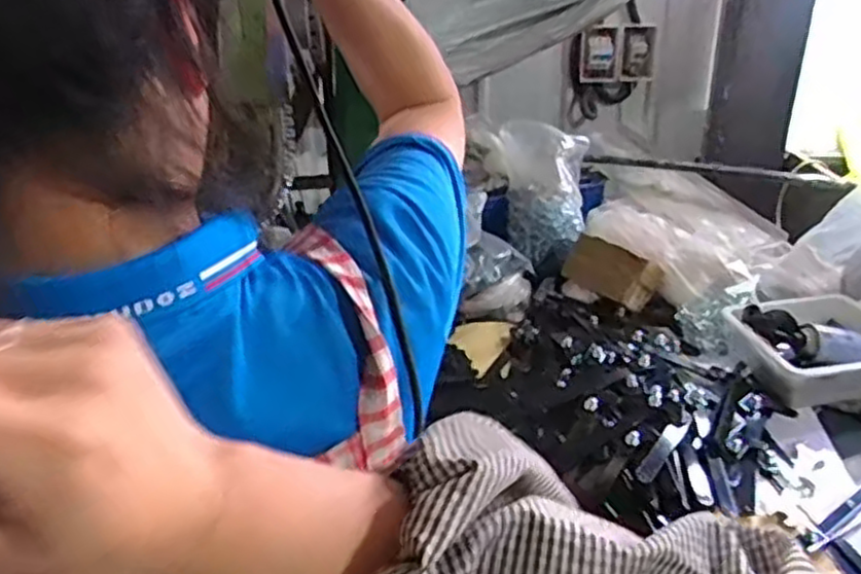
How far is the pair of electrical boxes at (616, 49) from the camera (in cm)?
191.5
